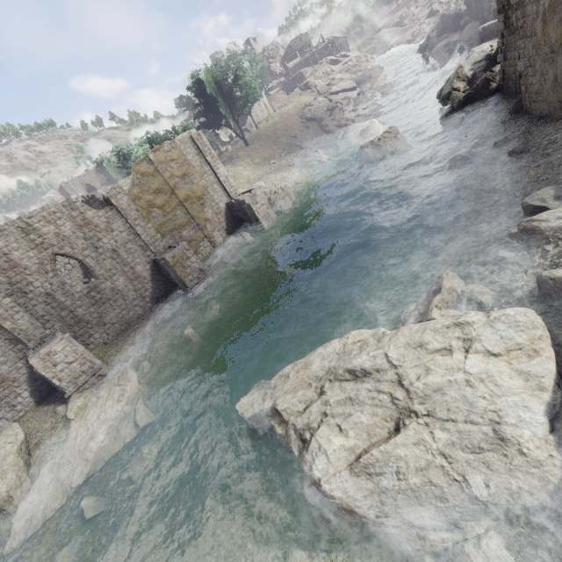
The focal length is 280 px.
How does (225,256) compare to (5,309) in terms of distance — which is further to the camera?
(225,256)

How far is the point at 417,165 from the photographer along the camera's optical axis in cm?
2069

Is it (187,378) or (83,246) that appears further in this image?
(83,246)

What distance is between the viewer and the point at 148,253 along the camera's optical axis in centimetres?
2306

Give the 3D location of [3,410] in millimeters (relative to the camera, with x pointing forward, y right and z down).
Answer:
(17141, -16953, 7901)

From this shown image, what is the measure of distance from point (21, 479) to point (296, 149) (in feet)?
147

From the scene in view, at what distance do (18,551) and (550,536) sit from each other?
18450 millimetres

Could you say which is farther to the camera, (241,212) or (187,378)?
(241,212)

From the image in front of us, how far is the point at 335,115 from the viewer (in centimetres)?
5247

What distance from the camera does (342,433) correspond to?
6805mm

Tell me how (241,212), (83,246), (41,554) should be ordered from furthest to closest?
(241,212)
(83,246)
(41,554)

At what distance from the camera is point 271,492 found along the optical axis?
923cm

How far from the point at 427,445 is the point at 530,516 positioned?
2017mm

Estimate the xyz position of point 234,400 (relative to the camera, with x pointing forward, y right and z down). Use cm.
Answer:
(1310, -215, 559)

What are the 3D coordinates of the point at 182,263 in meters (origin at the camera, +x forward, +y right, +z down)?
(21.59, -7.59, -1.32)

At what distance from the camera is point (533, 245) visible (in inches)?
366

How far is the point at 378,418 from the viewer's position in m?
6.65

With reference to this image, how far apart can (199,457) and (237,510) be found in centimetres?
301

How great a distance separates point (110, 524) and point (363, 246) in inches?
710

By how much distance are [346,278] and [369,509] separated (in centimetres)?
1130

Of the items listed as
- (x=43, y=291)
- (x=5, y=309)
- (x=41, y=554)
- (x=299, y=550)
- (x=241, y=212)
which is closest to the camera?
(x=299, y=550)

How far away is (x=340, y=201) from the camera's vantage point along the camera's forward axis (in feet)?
78.1

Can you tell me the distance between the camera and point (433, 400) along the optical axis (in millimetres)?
6242
